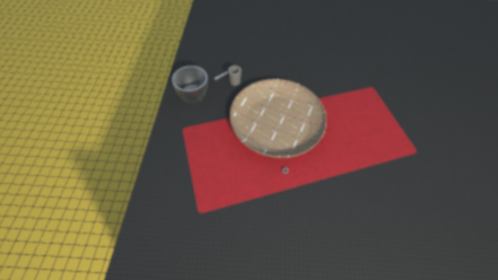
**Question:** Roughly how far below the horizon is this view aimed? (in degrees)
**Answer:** 58°.

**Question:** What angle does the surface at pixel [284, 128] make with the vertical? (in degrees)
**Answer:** 90°.

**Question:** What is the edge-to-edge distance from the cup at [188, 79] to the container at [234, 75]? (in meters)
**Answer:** 0.065 metres.

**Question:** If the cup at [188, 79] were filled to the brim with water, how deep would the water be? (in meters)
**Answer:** 0.060 metres.

